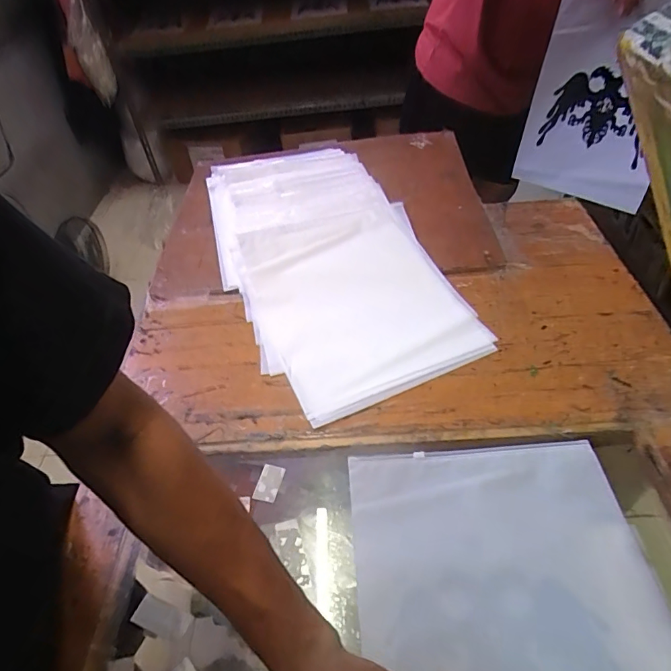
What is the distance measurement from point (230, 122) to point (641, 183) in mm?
1659

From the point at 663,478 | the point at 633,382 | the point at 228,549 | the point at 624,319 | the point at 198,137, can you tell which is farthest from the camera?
the point at 198,137

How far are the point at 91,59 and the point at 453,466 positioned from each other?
194.9 cm

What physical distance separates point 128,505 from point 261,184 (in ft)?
2.208

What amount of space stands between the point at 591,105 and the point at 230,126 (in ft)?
5.080

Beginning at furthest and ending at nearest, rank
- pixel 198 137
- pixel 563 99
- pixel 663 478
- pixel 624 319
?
pixel 198 137 → pixel 563 99 → pixel 624 319 → pixel 663 478

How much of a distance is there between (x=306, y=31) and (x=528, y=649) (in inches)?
73.94

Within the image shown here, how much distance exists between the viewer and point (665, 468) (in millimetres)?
490

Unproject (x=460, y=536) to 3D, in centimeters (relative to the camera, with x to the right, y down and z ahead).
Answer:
(12.5, 20.0, 45.9)

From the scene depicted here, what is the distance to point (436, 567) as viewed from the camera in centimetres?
44.6

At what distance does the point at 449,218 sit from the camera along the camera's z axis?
0.810 metres

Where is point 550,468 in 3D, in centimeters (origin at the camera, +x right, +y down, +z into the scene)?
(22.9, 14.2, 49.2)

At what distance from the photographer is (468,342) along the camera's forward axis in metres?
0.625

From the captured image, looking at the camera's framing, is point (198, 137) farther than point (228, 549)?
Yes

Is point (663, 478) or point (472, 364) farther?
point (472, 364)

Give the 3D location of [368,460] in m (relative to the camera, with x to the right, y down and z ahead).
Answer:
(0.038, 0.142, 0.521)

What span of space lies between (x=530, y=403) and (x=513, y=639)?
0.254m

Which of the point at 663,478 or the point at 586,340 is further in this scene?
the point at 586,340

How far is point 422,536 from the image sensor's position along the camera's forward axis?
0.466 m

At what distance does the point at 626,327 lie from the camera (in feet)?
2.021

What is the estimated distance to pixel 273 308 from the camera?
0.683m

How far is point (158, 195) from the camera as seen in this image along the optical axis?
2117 mm

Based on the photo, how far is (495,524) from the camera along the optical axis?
1.518 feet
